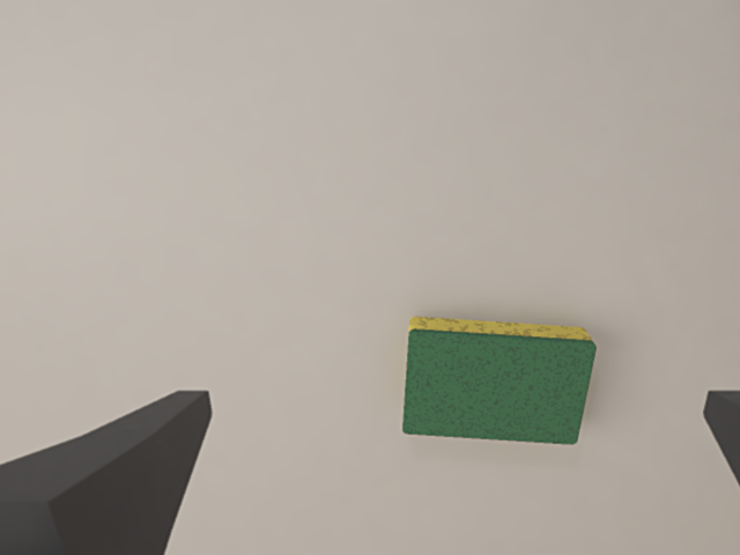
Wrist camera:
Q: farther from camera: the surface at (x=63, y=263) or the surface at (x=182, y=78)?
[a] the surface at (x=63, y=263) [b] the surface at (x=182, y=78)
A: a
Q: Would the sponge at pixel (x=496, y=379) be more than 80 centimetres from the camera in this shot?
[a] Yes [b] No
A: b
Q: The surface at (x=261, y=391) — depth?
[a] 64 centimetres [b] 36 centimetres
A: b
